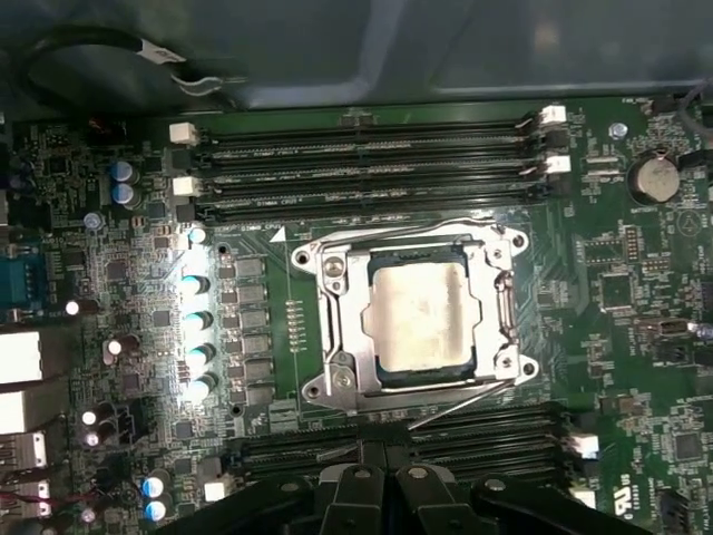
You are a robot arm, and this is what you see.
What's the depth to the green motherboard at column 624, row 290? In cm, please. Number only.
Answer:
20.2
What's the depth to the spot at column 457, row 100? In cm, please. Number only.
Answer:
19.4
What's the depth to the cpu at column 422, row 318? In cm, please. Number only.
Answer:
18.4
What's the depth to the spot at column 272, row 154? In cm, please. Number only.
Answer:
18.6
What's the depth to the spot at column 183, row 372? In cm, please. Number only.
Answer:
18.2
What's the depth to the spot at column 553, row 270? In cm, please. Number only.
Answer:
19.9
